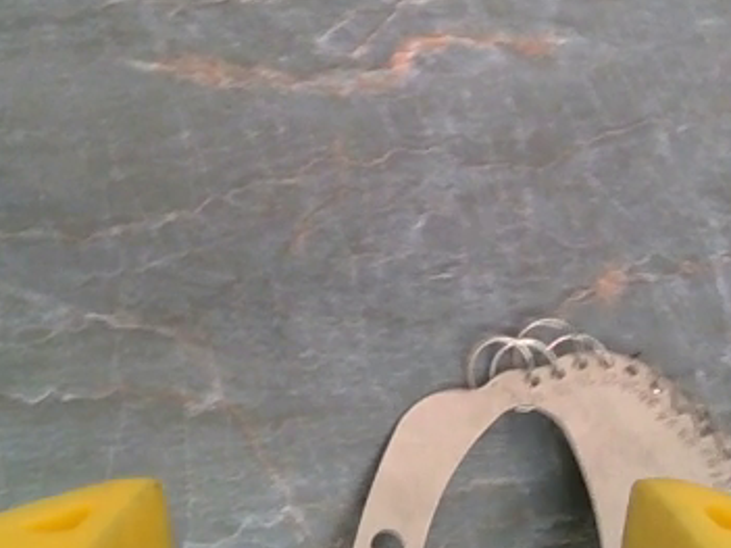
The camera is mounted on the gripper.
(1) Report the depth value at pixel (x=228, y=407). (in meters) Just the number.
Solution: 0.229
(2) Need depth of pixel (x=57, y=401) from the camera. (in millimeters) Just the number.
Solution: 211
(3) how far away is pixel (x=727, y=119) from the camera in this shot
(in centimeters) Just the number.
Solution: 36.8
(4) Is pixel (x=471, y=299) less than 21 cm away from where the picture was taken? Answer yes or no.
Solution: no
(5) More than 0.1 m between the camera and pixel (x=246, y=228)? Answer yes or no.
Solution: yes
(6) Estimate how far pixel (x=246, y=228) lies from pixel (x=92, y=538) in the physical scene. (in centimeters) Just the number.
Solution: 17.4
